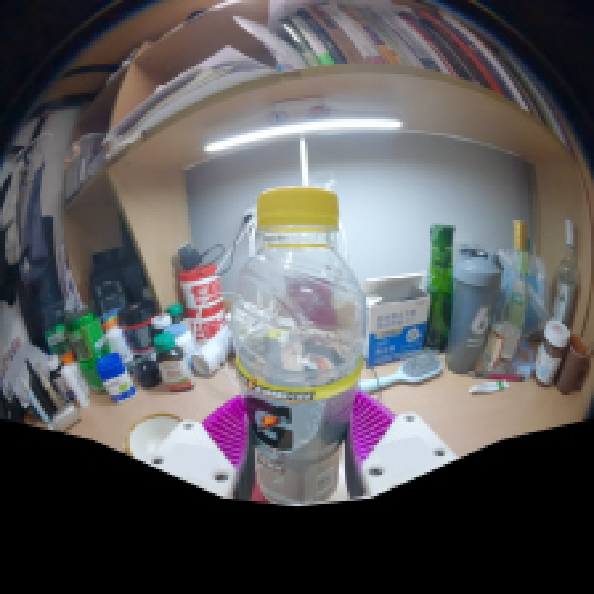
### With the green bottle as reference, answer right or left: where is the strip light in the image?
Left.

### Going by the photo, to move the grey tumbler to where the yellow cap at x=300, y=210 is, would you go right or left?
Left.

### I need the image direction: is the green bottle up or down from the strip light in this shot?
Down.

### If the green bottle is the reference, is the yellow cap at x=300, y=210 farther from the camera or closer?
Closer.

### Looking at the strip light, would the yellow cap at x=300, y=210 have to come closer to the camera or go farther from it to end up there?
Farther.

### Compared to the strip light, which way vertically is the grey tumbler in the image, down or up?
Down.

